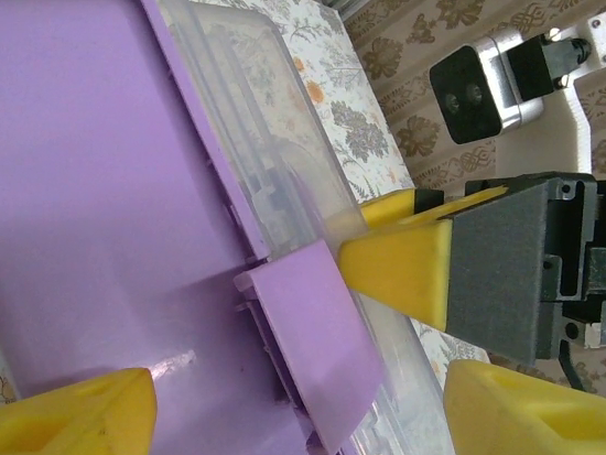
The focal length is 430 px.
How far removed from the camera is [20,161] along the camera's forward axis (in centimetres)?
9.9

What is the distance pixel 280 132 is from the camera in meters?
0.16

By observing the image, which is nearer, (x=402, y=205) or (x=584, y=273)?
(x=584, y=273)

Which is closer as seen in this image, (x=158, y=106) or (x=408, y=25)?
(x=158, y=106)

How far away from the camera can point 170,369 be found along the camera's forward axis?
108 millimetres

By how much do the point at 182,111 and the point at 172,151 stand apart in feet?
0.04

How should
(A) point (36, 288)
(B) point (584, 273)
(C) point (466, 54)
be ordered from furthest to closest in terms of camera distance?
1. (C) point (466, 54)
2. (B) point (584, 273)
3. (A) point (36, 288)

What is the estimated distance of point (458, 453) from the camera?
0.292ft

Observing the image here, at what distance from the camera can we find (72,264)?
0.328 ft

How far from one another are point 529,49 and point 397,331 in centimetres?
12.2

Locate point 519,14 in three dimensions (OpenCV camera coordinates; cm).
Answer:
(29.3, -28.8, 58.2)

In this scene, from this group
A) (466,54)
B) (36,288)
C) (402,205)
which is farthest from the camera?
(402,205)

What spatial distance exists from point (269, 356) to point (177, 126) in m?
0.07

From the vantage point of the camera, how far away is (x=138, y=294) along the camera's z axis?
0.11 m

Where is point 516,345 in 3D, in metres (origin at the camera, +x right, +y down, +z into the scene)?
(0.067, 0.037, 0.135)

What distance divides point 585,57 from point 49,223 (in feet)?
0.65

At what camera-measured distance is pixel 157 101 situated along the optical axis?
4.90 inches

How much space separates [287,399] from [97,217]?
2.87 inches

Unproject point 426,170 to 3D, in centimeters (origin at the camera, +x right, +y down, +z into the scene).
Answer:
(19.9, -9.2, 69.5)

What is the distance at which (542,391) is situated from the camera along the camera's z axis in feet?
0.25

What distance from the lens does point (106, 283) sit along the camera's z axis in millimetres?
104

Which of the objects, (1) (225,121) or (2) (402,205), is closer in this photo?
(1) (225,121)

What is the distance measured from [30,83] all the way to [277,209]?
8.0 centimetres
